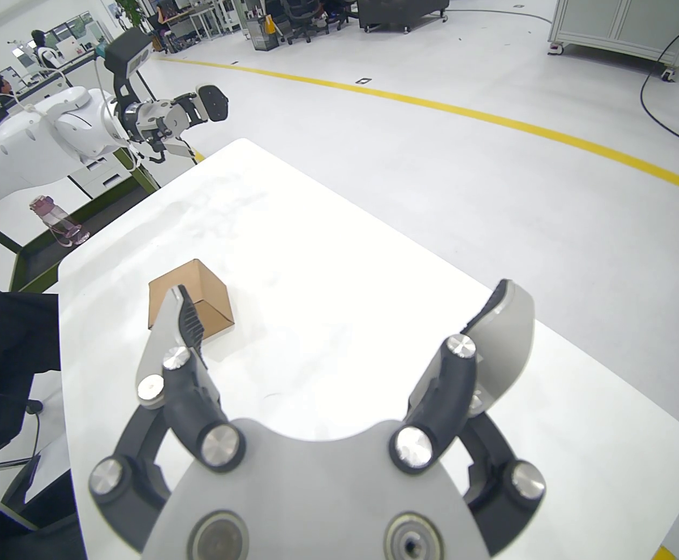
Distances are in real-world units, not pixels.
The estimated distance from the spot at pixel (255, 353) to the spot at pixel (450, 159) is 59.3 inches.
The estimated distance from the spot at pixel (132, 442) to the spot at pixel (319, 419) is 10.4 inches.
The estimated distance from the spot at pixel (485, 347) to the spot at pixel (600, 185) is 64.6 inches.
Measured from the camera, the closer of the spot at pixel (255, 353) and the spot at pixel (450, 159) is the spot at pixel (255, 353).
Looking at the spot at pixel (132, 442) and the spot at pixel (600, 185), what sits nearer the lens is the spot at pixel (132, 442).
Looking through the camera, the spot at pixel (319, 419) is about 11.9 inches away.
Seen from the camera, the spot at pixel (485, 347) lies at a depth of 3.4 inches.
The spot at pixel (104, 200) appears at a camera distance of 35.9 inches.
